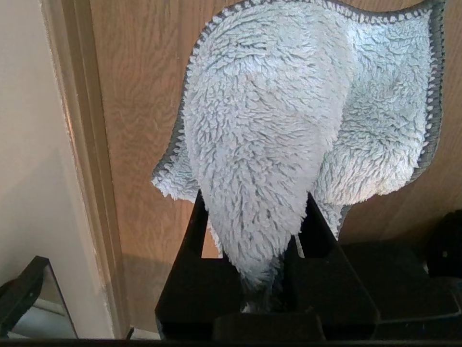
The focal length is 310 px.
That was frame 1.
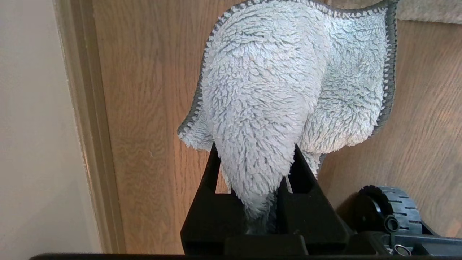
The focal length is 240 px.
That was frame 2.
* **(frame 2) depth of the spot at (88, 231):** 47.9 centimetres
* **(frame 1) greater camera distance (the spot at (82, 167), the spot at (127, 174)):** the spot at (127, 174)
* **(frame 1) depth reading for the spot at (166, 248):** 67.4 centimetres
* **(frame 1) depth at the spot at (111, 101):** 47.2 centimetres
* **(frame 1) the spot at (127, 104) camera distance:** 47.4 centimetres
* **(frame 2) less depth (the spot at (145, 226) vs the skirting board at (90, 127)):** the skirting board at (90, 127)
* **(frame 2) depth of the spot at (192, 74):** 45.0 centimetres
